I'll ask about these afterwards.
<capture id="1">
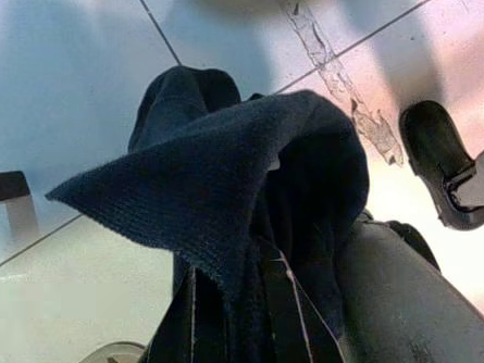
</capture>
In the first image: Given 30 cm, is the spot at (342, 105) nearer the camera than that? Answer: No.
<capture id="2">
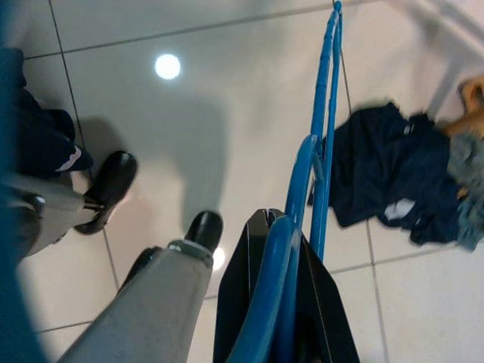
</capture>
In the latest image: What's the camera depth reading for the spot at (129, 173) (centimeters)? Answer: 63.1 cm.
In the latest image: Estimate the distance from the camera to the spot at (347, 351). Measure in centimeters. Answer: 6.3 cm.
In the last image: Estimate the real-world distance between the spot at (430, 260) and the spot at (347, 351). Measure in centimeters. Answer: 77.5 cm.
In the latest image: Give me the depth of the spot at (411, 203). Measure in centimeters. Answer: 62.6 cm.
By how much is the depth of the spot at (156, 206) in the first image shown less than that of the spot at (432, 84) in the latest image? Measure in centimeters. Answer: 63.4 cm.
